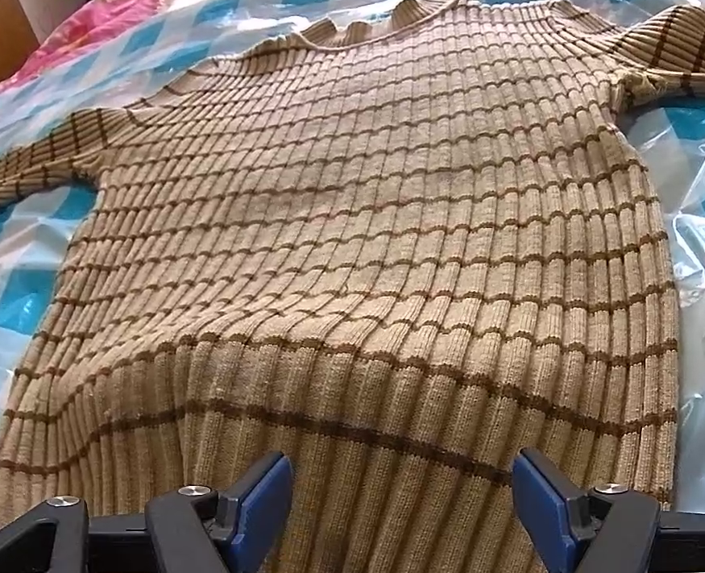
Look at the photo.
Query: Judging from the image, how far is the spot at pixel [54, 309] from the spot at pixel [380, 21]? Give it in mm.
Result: Around 371 mm.
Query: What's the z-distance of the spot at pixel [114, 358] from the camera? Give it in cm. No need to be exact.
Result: Around 24 cm.
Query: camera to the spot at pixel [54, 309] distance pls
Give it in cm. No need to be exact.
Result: About 33 cm from the camera.
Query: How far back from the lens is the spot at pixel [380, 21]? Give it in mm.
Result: 509 mm from the camera.
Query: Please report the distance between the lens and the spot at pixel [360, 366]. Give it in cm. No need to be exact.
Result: Approximately 20 cm.
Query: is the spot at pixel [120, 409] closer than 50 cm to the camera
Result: yep
